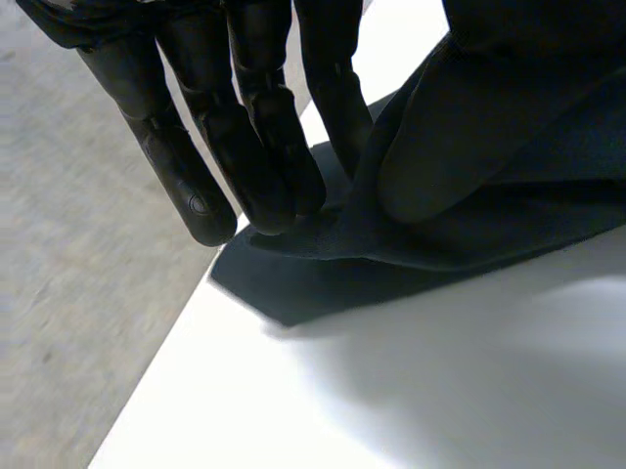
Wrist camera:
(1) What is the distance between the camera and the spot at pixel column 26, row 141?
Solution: 16.7in
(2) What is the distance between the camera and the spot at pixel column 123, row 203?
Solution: 18.6in
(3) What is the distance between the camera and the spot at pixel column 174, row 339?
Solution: 17.7in
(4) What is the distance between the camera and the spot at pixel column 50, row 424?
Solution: 16.0in
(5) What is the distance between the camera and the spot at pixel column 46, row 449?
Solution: 15.9in
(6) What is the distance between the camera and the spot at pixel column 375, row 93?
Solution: 16.2in
